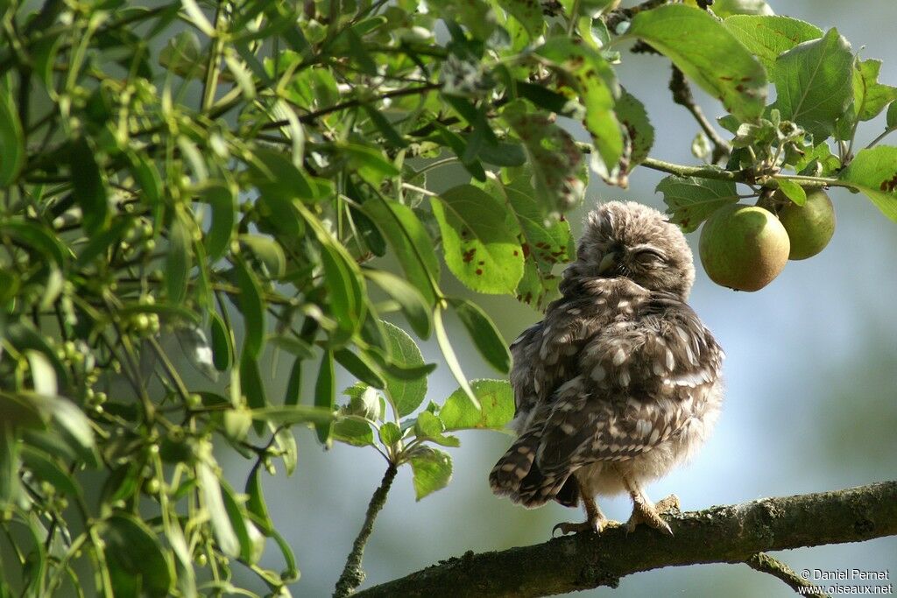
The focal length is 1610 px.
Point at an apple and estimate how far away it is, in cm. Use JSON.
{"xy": [744, 247], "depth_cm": 88.8}
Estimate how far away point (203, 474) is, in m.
0.584
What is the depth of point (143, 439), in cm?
59.1
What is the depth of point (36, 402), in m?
0.557
